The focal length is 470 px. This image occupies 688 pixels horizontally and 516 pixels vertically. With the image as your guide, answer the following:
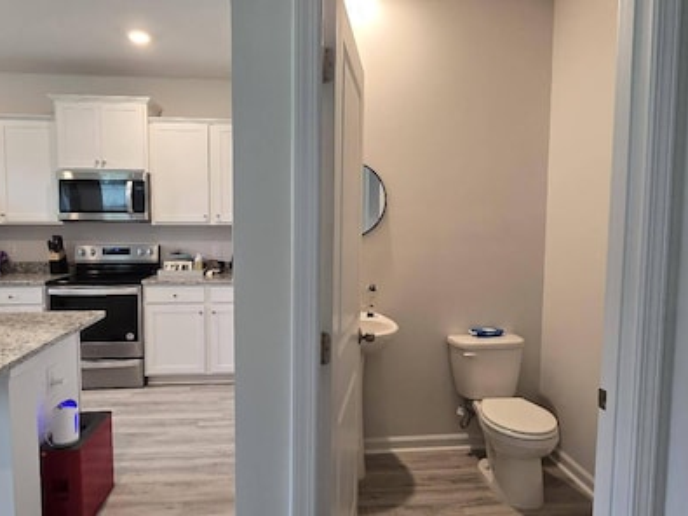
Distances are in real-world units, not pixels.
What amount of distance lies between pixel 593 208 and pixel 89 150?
3642 mm

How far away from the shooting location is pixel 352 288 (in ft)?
5.53

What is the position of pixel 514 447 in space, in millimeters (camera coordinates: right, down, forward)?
(762, 849, 2155)

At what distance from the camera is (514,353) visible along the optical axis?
256 cm

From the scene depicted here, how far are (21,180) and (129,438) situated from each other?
240 centimetres

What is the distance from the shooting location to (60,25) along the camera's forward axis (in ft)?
10.1

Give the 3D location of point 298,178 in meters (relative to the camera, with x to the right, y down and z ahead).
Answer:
(-0.11, -0.19, 1.12)

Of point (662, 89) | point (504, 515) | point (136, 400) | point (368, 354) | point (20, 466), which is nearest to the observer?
point (662, 89)

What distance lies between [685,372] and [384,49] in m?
2.09

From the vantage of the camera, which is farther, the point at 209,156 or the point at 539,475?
the point at 209,156

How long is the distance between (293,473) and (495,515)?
146 cm

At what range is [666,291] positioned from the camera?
114 centimetres

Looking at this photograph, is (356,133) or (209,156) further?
(209,156)

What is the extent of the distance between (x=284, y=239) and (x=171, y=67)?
11.3ft

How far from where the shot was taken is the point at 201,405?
350 centimetres

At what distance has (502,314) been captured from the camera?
9.02ft

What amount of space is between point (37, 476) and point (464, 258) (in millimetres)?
2218

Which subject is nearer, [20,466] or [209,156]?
[20,466]

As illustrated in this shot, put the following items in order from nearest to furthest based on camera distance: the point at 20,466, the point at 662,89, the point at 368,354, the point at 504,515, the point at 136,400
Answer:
the point at 662,89 → the point at 20,466 → the point at 504,515 → the point at 368,354 → the point at 136,400

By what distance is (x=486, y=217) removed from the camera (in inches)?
107

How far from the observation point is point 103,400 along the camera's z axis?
11.6 feet

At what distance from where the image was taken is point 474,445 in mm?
2770

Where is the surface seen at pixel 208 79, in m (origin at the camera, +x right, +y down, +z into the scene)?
(-1.24, -1.61, 4.25)
